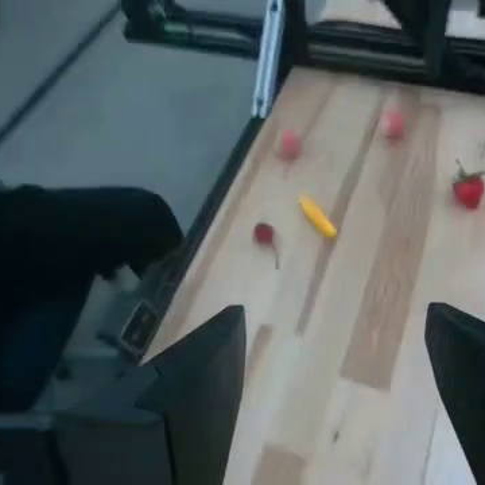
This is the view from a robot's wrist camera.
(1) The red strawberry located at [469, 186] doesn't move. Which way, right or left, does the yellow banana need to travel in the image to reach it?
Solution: Right
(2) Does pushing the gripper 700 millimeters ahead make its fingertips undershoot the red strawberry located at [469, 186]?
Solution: No
